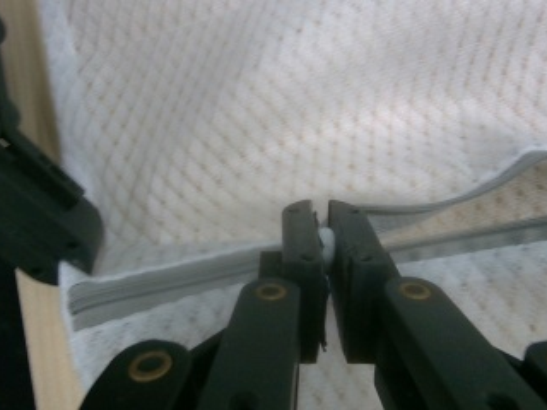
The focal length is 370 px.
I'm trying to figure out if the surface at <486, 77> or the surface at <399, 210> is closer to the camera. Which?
The surface at <399, 210>.
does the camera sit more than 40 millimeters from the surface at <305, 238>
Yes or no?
Yes.
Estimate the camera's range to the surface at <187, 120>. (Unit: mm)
142 millimeters.
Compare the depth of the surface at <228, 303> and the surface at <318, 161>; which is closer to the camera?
The surface at <228, 303>.
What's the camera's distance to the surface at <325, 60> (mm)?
140 millimeters.
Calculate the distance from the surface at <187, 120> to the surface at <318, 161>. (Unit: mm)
52 millimeters.
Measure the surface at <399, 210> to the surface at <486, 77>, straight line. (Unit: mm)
70 millimeters.
